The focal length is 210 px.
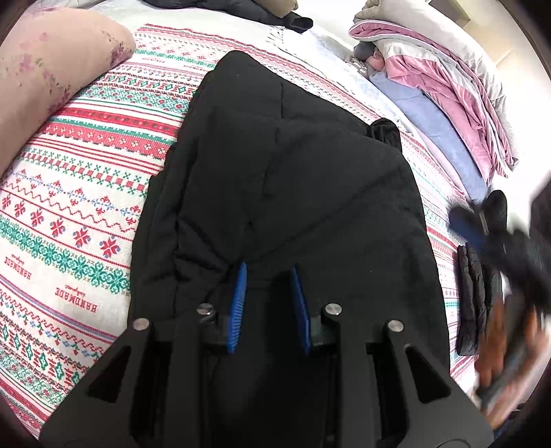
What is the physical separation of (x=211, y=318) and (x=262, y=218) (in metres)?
0.094

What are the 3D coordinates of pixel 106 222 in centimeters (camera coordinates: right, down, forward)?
(-11.3, 0.3, 11.9)

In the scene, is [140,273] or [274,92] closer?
[140,273]

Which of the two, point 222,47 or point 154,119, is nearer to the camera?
point 154,119

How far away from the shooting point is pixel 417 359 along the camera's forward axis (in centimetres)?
4.7

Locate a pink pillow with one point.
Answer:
(52, 69)

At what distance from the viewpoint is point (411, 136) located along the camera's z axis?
490 mm

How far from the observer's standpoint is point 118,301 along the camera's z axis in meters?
0.105

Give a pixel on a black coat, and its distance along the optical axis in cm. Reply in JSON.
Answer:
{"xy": [282, 193], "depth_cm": 16.5}

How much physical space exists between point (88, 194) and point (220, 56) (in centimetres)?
29.1

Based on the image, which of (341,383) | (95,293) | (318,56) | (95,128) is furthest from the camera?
(318,56)

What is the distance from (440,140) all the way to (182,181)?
79.1cm

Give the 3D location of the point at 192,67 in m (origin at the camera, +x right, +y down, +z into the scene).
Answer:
(-0.100, -0.205, 0.222)

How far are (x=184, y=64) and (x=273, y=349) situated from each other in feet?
1.100

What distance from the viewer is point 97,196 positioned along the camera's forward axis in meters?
0.121

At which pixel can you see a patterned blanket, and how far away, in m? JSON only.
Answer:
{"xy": [86, 193], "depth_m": 0.117}

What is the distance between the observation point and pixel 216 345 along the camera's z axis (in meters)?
0.064

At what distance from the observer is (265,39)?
15.28 inches

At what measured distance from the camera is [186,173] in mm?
140

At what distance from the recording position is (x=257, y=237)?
0.501ft
